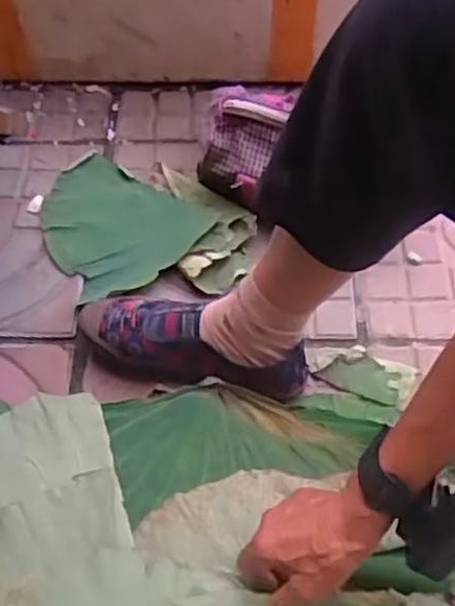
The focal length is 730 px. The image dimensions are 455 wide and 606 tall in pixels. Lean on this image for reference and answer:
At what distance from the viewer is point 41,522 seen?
2.100 feet

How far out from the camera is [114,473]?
26.76 inches

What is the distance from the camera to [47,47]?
0.928 m

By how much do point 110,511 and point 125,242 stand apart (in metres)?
0.317

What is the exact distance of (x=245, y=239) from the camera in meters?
0.842

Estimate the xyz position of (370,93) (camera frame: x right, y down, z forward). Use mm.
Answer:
(83, -120, 425)

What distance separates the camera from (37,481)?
26.18 inches

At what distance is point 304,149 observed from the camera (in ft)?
1.532

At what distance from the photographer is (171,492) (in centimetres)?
67.1

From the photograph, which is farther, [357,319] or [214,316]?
[357,319]

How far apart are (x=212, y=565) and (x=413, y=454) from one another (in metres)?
0.243

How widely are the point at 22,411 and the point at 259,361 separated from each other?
23.8cm

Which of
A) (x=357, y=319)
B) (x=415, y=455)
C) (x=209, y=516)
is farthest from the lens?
(x=357, y=319)

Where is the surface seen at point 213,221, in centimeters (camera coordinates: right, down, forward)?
(-1.6, -9.1, 82.9)

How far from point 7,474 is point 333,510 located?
12.34 inches

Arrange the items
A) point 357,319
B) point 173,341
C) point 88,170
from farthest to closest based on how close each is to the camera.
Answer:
point 88,170 > point 357,319 > point 173,341

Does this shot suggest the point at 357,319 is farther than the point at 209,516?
Yes

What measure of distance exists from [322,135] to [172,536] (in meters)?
0.374

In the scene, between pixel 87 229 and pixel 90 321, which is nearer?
pixel 90 321

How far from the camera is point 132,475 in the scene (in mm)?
682

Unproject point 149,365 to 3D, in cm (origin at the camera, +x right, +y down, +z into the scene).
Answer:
(-7.9, 6.5, 73.7)

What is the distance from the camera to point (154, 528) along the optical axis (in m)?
0.646

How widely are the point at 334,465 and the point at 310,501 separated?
150 millimetres
